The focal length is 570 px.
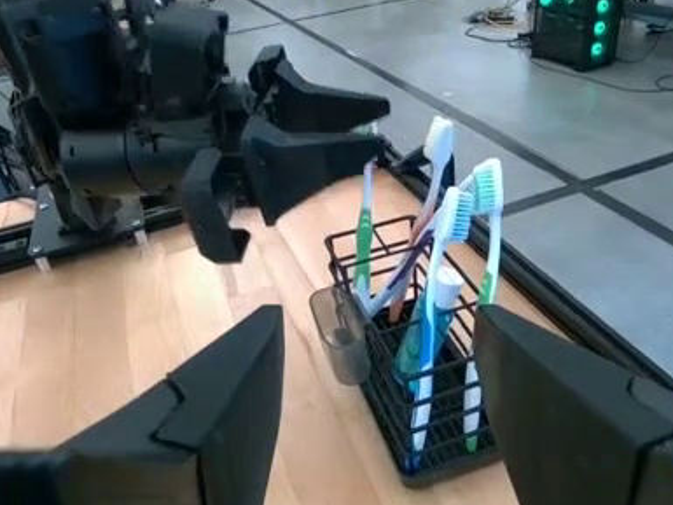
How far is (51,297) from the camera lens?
1.863ft

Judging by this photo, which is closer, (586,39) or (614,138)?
(614,138)

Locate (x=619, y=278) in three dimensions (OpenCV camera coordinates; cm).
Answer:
(87.0, 8.0, 174.1)

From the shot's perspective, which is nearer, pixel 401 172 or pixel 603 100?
pixel 401 172

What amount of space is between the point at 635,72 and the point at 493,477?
335.3 centimetres

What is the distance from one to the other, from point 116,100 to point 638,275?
5.782 feet

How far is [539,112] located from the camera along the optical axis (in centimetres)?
278.5

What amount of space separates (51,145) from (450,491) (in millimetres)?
344

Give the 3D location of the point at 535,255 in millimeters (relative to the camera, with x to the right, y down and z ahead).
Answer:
(657, 10, 1871)

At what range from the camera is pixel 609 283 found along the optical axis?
5.653ft

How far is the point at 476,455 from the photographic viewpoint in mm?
358

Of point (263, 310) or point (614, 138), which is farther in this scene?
point (614, 138)

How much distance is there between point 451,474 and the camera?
36.1 cm

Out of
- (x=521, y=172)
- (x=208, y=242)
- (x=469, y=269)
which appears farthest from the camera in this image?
(x=521, y=172)

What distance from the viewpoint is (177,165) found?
337 mm

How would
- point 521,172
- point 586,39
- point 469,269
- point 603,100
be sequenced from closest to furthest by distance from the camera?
point 469,269, point 521,172, point 603,100, point 586,39

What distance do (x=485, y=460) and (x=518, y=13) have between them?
4467 millimetres

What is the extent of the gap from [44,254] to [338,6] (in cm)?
496.3

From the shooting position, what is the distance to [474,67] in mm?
3426

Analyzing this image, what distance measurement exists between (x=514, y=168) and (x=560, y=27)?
134.1cm

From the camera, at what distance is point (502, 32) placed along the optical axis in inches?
156.02

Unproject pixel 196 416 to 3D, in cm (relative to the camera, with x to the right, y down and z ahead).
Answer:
(-1.6, 1.8, 6.4)

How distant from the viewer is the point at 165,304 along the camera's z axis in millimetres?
540
